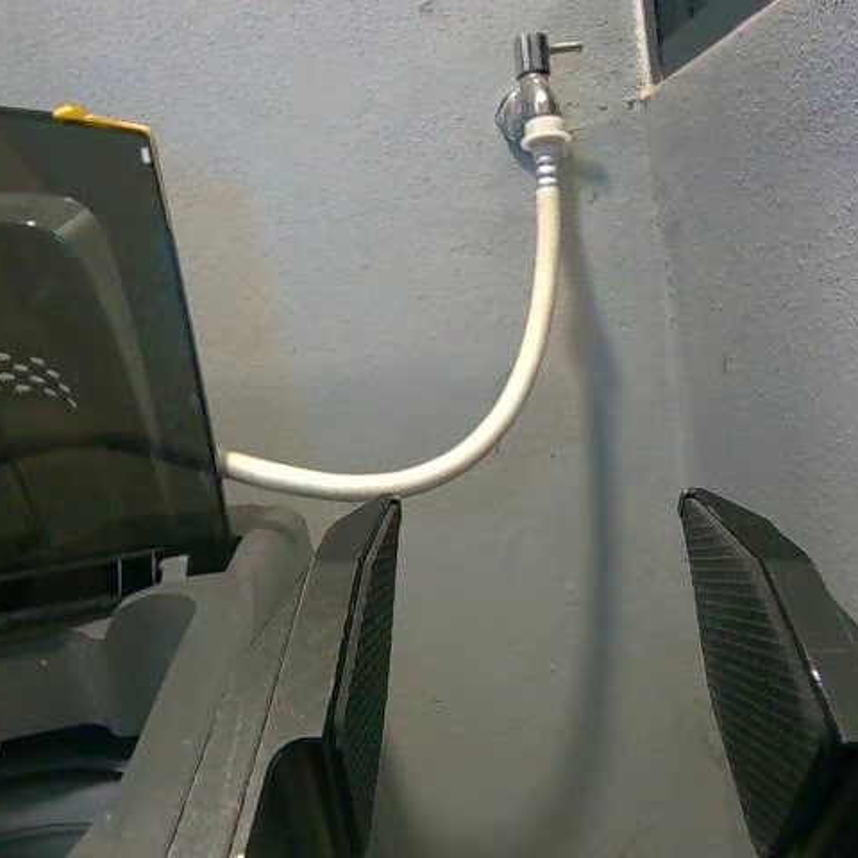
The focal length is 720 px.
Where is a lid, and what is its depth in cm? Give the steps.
Pixel: (54, 451)
Endpoints: (59, 118), (59, 610)
Span in the image = 610 − 118 = 492 px
True span ≈ 29.1 cm
Depth = focal length × true span ÷ span in the image = 720 × 29.1 ÷ 492 = 42.6 cm
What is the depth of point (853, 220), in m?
0.402
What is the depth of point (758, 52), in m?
0.434
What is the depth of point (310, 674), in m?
0.073
